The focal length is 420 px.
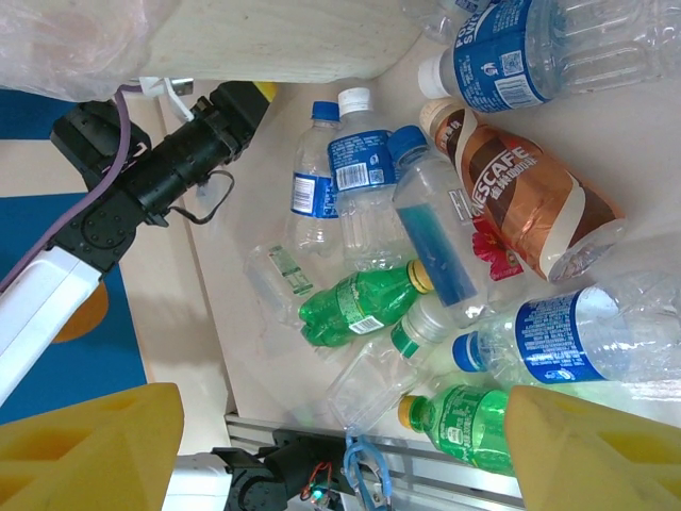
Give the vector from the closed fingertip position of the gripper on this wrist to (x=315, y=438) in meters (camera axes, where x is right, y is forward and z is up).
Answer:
(-0.033, 0.477, -0.216)

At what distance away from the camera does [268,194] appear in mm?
579

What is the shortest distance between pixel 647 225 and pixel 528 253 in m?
0.075

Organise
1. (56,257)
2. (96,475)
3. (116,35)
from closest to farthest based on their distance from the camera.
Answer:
1. (96,475)
2. (116,35)
3. (56,257)

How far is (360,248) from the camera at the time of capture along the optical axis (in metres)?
0.370

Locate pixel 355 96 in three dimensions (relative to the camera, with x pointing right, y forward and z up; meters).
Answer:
(0.015, 0.364, 0.139)

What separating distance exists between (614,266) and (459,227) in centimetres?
10.0

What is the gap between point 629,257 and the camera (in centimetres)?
25.8

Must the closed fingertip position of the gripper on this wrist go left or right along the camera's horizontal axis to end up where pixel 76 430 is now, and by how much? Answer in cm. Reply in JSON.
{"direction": "left", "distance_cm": 4.6}

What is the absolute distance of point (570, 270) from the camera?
24.9 cm

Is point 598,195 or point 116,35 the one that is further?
point 598,195

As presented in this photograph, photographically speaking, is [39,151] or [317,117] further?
[39,151]

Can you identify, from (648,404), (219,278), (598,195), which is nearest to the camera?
(598,195)

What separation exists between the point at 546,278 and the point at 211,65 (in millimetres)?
239

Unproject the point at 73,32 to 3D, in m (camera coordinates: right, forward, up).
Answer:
(-0.119, 0.186, 0.100)

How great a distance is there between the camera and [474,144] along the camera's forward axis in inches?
11.12

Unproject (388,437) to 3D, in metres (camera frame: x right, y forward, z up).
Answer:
(0.056, 0.467, -0.203)

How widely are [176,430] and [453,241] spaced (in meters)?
0.247

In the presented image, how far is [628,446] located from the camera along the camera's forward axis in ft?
0.233

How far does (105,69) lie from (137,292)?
0.679 meters

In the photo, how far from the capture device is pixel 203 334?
0.865m

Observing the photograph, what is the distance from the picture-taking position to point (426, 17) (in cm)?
28.9

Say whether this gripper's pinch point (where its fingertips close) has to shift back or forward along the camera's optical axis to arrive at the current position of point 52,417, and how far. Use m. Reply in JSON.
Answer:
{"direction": "back", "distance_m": 0.021}

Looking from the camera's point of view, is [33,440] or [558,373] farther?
[558,373]

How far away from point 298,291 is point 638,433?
1.399 ft

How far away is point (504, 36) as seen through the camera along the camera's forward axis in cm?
23.7

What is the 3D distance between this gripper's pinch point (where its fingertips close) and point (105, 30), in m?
0.200
